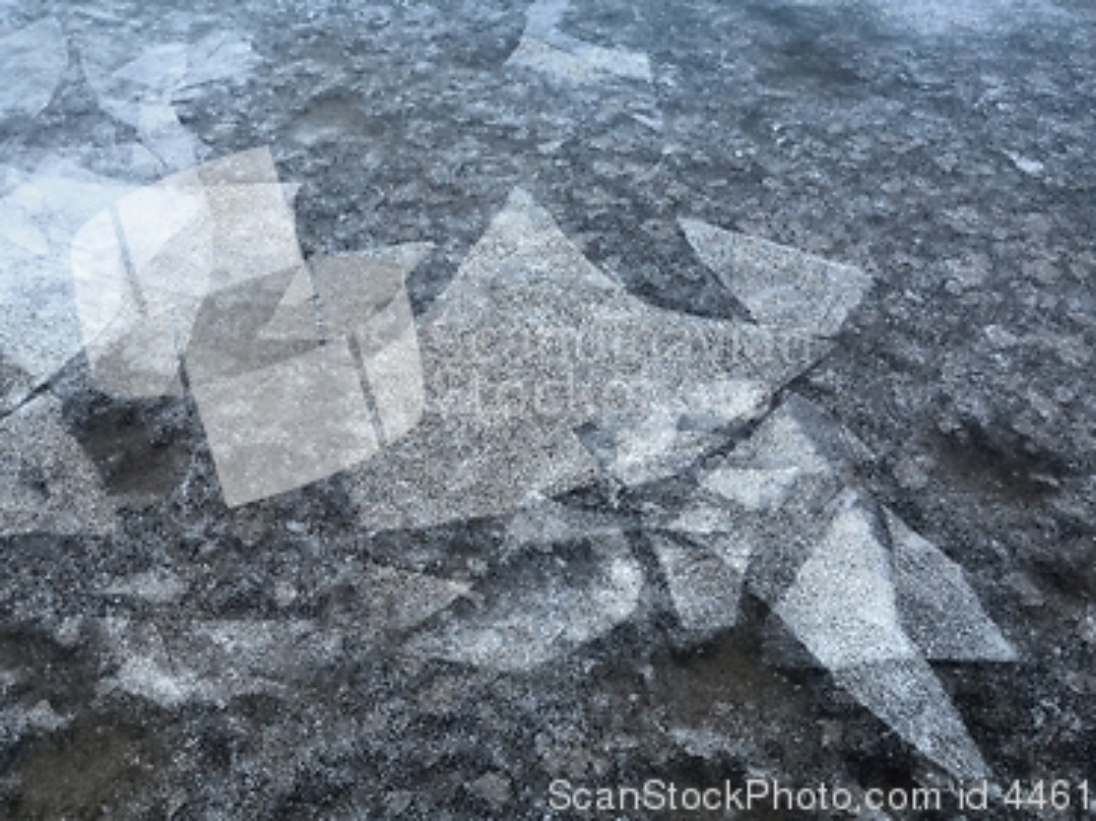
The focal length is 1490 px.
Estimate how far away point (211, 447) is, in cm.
191.7
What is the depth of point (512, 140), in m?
2.46
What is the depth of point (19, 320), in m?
2.11
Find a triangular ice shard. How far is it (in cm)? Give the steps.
Position in the image: (542, 612)
Edge pixels: (420, 654), (639, 571)
Apparent span = sqrt((639 - 420)^2 + (654 - 571)^2) = 234 px
True span: about 27.0 cm
Depth = focal length * true span / apparent span = 1490 * 27.0 / 234 = 171.9 cm
